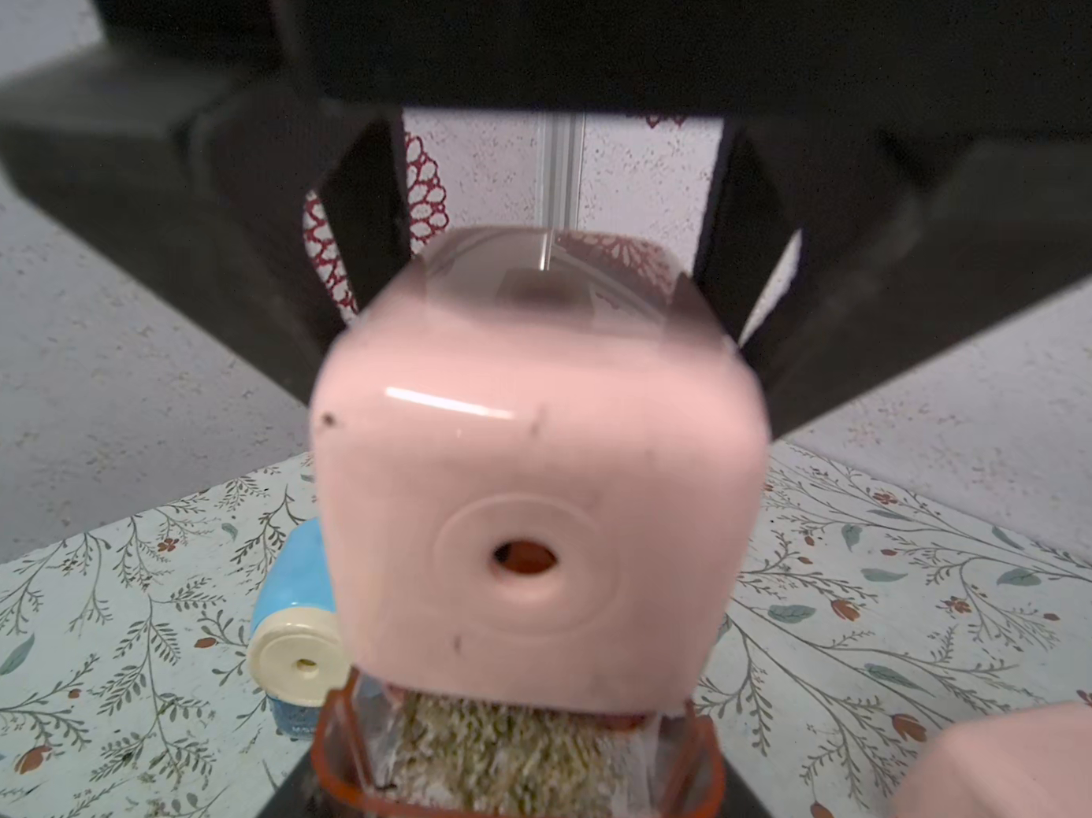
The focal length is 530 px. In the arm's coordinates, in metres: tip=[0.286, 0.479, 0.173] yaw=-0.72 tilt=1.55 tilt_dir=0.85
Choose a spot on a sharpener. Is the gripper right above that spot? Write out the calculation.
Sharpener: at (541, 500)
Spot straight below the gripper: (515, 759)
Error right in the picture ≈ 0.004 m
Error up in the picture ≈ -0.014 m, ignoring height (the point only appears above the landing spot because of the viewpoint)
Picture right, in the arm's axes = (cos(yaw), sin(yaw)) = (cos(-0.72), sin(-0.72)) = (0.752, -0.659)
Picture up, in the arm's axes = (-sin(yaw), cos(yaw)) = (0.659, 0.752)
Move = error right × picture right + error up × picture up = 0.004 × (0.752, -0.659) + (-0.014) × (0.659, 0.752) = (-0.006, -0.013) m
Goal = tip + move = (0.286, 0.479) + (-0.006, -0.013) = (0.280, 0.466) m
Length of the move = √((-0.006)² + (-0.013)²) = 0.014 m
Lined up (within 0.02 m)? 0.014 < 0.02, so yes
